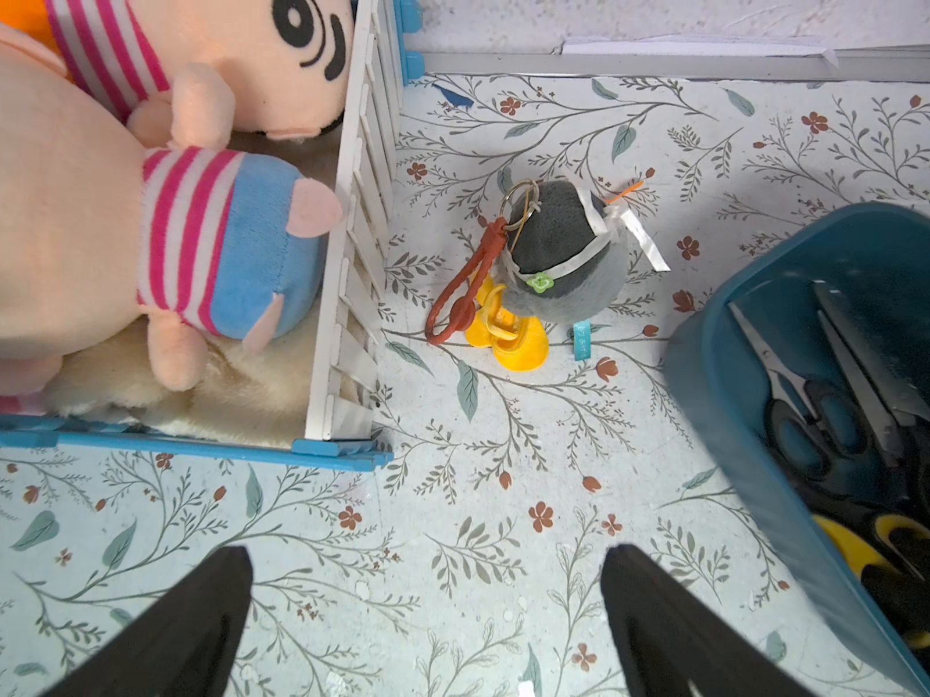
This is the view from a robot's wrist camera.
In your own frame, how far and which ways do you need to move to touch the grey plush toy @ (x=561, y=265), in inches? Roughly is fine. 3 to the right; 1 up; 6 forward
